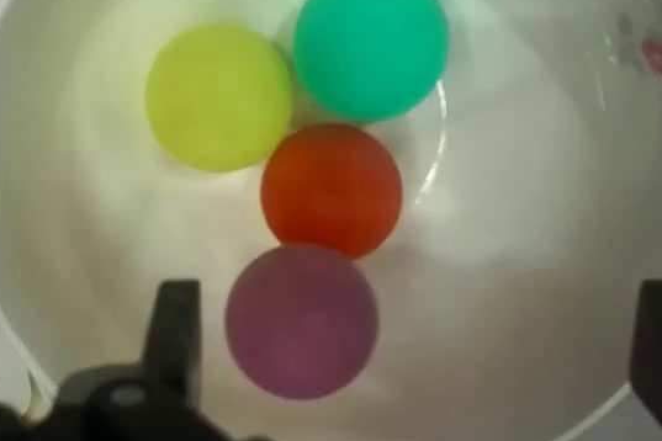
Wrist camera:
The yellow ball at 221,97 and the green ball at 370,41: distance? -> 4.2 cm
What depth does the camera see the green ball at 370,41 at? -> 22.8 cm
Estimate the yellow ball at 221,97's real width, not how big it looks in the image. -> 4.0 cm
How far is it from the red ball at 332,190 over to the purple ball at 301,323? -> 4.0 cm
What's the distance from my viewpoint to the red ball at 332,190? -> 24.2 cm
